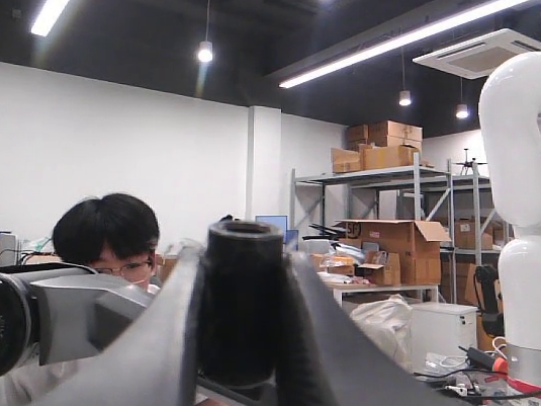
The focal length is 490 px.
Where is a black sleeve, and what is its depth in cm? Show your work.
Location: (239, 312)
Edge pixels: (236, 387), (247, 221)
Apparent size = √((247 − 236)² + (387 − 221)²) = 166 px
Actual size ≈ 3.7 cm
Depth = focal length × actual size / apparent size = 490 × 3.7 / 166 = 10.9 cm
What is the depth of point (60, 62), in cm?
391.0
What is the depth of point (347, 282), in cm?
324.0
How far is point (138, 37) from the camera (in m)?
4.31
